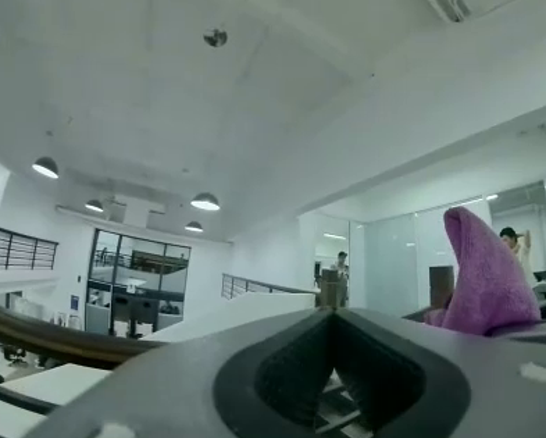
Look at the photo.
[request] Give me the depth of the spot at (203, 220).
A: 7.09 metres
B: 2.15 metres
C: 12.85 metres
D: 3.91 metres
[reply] A
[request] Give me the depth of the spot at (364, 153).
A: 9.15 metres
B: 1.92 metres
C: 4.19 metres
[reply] B
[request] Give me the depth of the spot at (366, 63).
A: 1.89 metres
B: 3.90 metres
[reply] A
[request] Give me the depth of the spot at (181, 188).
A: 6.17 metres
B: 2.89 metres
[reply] A
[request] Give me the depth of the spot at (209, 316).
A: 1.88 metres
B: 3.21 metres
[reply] A
